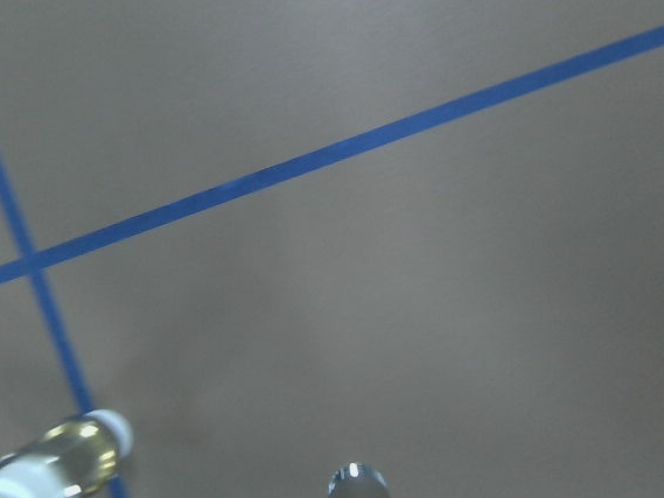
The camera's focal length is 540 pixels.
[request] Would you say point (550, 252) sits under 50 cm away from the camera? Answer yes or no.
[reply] yes
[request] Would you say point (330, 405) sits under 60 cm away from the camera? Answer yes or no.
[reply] yes
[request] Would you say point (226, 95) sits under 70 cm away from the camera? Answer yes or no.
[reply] yes
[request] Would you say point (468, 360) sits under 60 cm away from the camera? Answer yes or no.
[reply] yes
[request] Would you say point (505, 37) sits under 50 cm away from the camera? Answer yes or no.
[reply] yes
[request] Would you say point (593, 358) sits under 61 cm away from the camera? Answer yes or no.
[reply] yes
